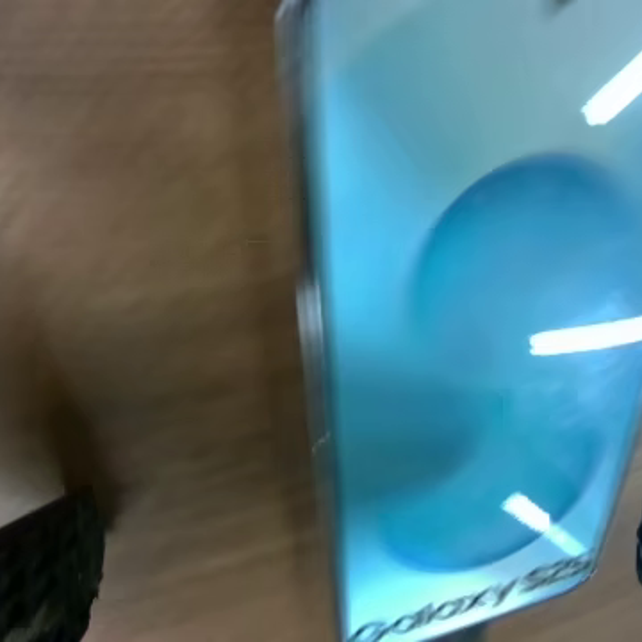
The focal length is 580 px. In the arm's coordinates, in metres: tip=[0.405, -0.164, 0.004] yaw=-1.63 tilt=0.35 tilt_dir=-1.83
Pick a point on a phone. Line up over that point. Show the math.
Phone: pixel (514, 123)
Going straight down, the gripper lands at: (353, 481)
Gap right in the image ≈ 0.023 m
Gap up in the image ≈ 0.061 m
Image right, in the arm's axes = (cos(yaw), sin(yaw)) = (cos(-1.63), sin(-1.63)) = (-0.059, -0.998)
Image up, in the arm's axes = (-sin(yaw), cos(yaw)) = (0.998, -0.059)
Move = gap right × image right + gap up × image up = 0.023 × (-0.059, -0.998) + 0.061 × (0.998, -0.059) = (0.060, -0.027) m
Target = tip + move = (0.405, -0.164) + (0.060, -0.027) = (0.465, -0.191) m
Length of the move = √(0.060² + (-0.027)²) = 0.066 m
Already lined up (within 0.02 m)? 0.066 ≥ 0.02, so no
